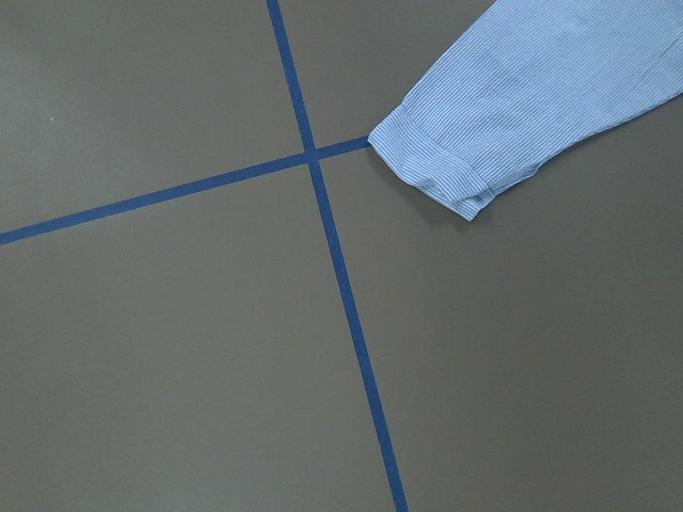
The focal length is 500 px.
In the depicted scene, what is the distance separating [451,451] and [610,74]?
0.353 meters

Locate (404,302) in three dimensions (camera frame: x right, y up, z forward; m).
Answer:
(0.054, -0.037, 0.427)

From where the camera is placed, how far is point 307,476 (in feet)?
1.382

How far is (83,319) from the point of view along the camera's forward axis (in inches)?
17.20

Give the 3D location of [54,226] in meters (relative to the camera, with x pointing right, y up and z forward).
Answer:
(-0.257, 0.029, 0.443)

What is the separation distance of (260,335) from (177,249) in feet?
0.348

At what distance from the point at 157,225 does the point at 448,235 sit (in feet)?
0.839

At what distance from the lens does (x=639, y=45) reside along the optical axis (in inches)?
16.98

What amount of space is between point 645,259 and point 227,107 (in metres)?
0.385

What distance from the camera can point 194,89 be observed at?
44.5 cm

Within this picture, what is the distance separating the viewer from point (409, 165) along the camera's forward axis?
1.404 ft

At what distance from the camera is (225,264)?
1.427 feet

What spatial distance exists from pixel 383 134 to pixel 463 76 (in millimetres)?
89

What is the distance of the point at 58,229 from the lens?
17.42 inches

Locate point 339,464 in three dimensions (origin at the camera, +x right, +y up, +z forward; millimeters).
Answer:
(-2, -174, 421)

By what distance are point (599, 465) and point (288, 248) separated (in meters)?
0.319

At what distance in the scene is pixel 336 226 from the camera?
43.3 centimetres

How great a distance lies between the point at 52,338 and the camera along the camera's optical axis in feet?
1.434
